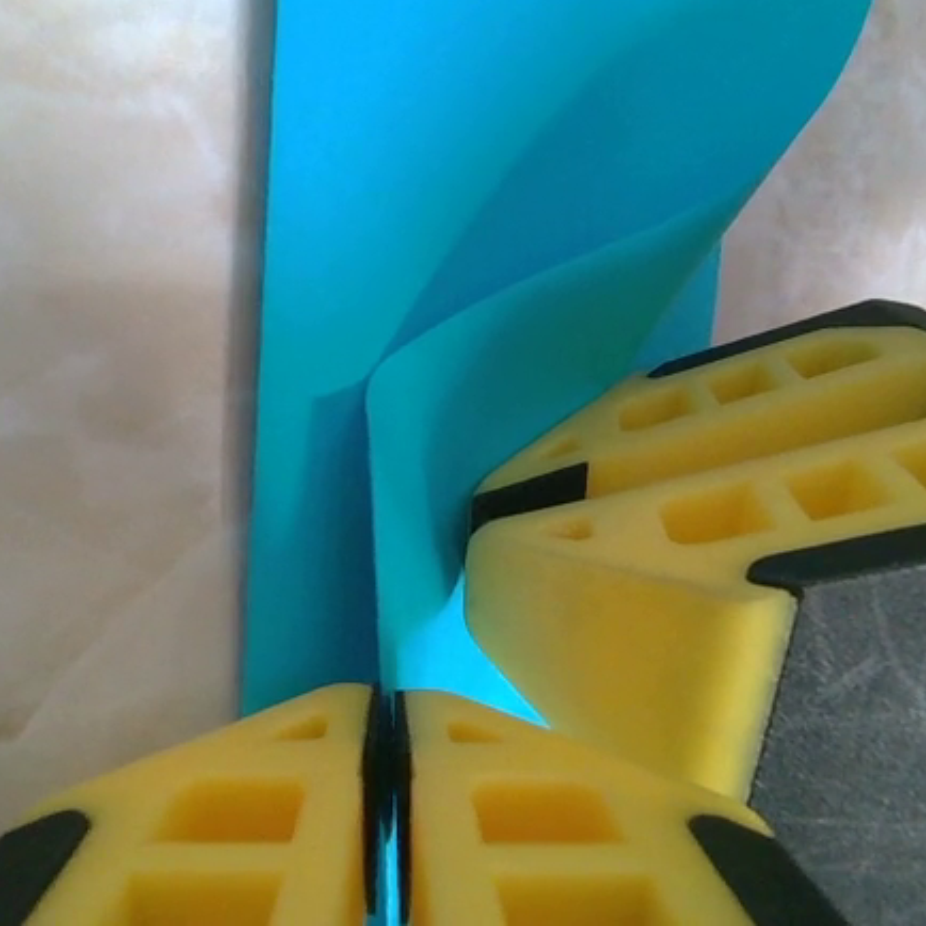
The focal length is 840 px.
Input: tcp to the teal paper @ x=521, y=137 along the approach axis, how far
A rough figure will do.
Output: 4 cm.
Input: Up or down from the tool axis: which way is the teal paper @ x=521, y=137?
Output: Up.
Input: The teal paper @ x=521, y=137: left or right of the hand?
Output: Right.
